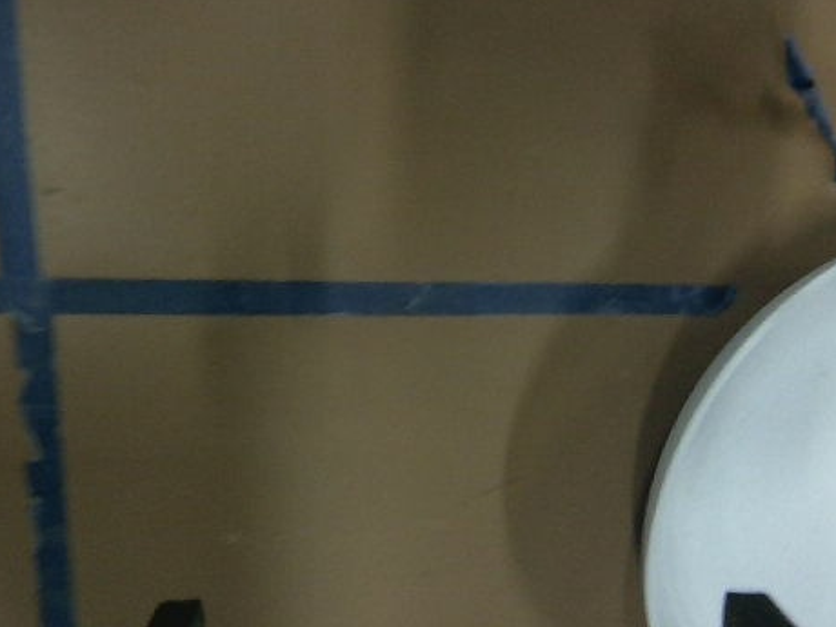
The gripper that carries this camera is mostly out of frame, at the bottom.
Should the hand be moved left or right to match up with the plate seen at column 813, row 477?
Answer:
right
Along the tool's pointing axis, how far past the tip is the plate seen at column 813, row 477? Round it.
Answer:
13 cm
